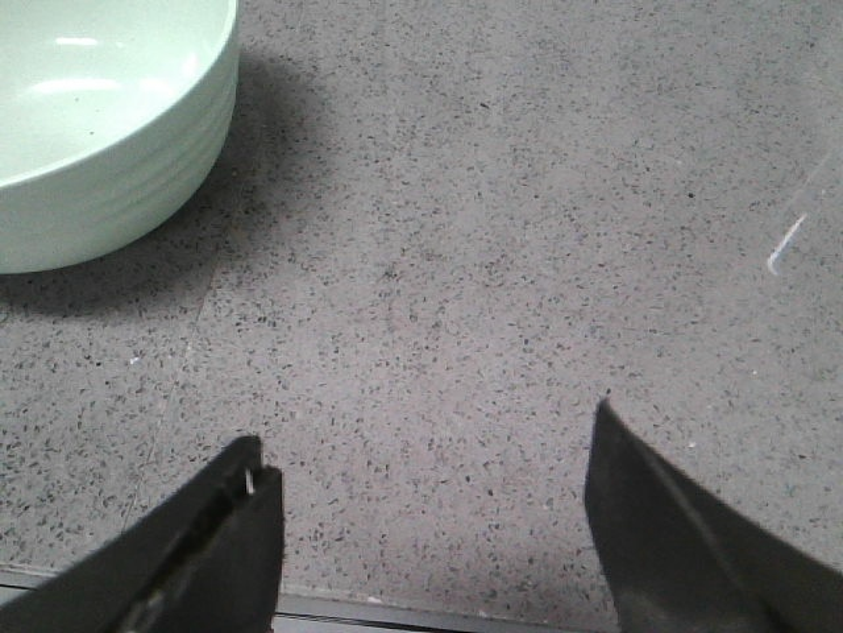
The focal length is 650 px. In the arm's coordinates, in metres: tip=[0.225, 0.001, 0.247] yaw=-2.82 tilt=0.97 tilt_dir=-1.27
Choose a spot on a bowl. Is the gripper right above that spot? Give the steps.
Bowl: pixel (119, 89)
Going straight down, the gripper lands at: (421, 618)
Gap right in the picture ≈ -0.161 m
Gap up in the picture ≈ 0.255 m
Picture right, in the arm's axes = (cos(yaw), sin(yaw)) = (cos(-2.82), sin(-2.82)) = (-0.949, -0.316)
Picture up, in the arm's axes = (-sin(yaw), cos(yaw)) = (0.316, -0.949)
Move = gap right · picture right + gap up · picture up = -0.161 · (-0.949, -0.316) + 0.255 · (0.316, -0.949) = (0.233, -0.191) m
New position = tip + move = (0.225, 0.001) + (0.233, -0.191) = (0.458, -0.190) m
Distance to move = √(0.233² + (-0.191)²) = 0.301 m
Lined up (within 0.02 m)? 0.301 ≥ 0.02, so no
